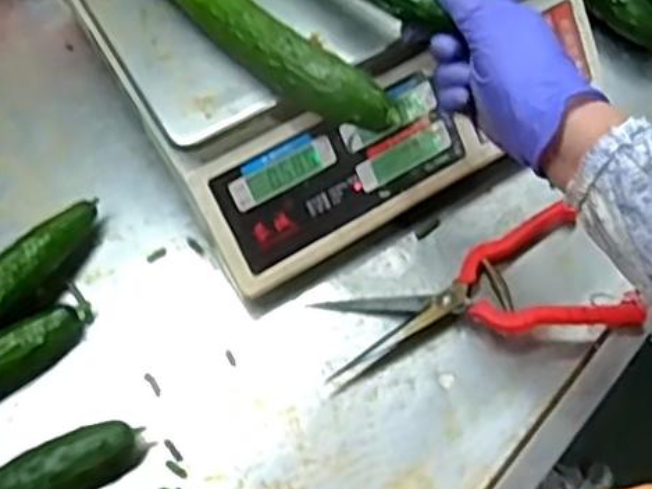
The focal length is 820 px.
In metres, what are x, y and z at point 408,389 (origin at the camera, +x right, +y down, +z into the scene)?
(0.057, 0.100, 0.577)

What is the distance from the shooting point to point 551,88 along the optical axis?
43.7cm

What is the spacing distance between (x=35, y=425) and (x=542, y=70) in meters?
0.402

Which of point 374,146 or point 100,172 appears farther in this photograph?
point 100,172

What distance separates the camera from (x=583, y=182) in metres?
0.441

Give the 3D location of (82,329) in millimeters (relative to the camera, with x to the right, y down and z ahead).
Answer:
(-170, 59, 594)

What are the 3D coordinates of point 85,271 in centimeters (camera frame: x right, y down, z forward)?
(-17.3, 1.9, 60.6)

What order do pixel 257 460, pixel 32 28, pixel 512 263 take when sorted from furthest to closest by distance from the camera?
pixel 32 28 → pixel 512 263 → pixel 257 460

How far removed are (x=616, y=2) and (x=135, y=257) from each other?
443 millimetres

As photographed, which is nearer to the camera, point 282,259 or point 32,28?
point 282,259

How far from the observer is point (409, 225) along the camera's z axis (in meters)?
0.624

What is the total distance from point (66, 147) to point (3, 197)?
0.060 m

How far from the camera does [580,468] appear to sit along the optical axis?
1.352m

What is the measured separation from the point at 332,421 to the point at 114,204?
0.765 feet

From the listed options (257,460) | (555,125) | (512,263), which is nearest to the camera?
(555,125)

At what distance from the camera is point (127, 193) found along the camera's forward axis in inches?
25.13

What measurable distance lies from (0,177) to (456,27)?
374mm

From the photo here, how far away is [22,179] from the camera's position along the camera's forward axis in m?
0.644

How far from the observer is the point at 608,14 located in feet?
2.210

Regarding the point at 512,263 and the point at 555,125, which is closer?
the point at 555,125

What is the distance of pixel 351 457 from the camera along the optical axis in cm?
55.8

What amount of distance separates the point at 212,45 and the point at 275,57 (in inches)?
2.61

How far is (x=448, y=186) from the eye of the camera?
613 mm
